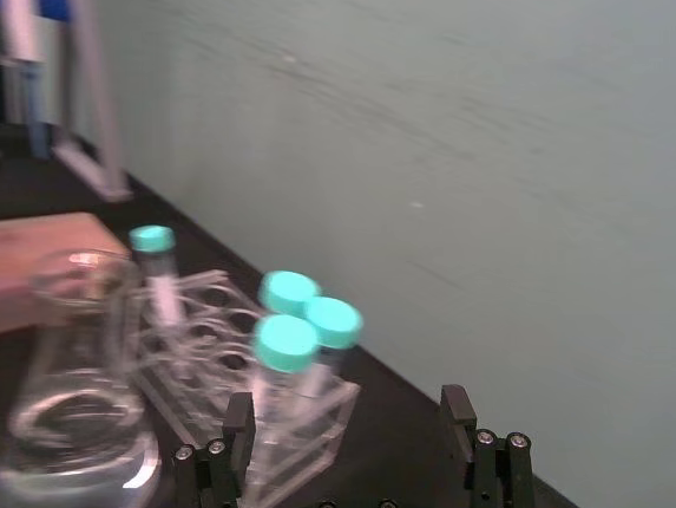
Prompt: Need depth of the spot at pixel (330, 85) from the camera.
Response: Approximately 0.747 metres.

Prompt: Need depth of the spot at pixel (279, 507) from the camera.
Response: Approximately 0.301 metres.

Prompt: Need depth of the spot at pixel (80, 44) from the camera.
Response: Approximately 0.513 metres.

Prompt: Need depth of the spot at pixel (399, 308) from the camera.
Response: Approximately 0.771 metres.

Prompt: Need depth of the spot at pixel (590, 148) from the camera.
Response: Approximately 0.538 metres.

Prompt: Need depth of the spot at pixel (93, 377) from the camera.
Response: Approximately 0.225 metres.

